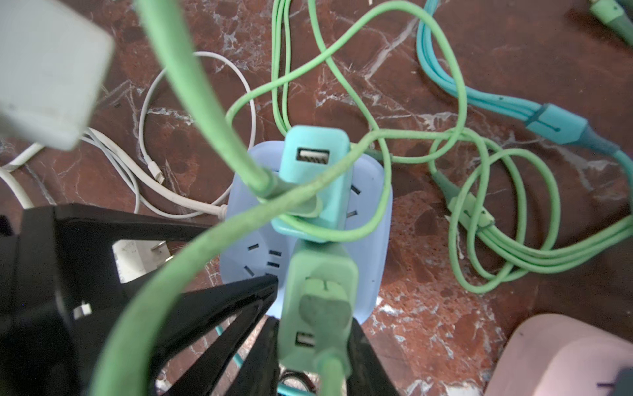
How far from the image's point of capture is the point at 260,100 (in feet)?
0.57

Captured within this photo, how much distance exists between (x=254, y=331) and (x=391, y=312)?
0.10 metres

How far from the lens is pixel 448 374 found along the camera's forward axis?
0.457ft

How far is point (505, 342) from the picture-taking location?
0.443ft

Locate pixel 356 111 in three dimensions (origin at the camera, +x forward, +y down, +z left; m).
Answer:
(0.160, -0.059, -0.034)

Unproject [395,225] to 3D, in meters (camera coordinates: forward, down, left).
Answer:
(0.150, 0.017, -0.059)

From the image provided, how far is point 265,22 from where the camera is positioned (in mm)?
178

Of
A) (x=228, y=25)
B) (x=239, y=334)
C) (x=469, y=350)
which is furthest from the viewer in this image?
(x=228, y=25)

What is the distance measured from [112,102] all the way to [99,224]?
6.09 inches

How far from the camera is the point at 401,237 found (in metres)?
0.15

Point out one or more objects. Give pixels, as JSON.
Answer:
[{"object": "green plug", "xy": [318, 284]}, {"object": "teal charger", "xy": [315, 178]}]

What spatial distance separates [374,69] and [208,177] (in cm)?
14.7

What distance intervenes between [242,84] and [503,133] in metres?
0.19

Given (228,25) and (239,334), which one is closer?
(239,334)

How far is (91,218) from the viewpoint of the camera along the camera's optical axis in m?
0.10

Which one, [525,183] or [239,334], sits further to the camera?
[525,183]

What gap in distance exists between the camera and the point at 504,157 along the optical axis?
0.452 feet

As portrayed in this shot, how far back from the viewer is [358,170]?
122 mm
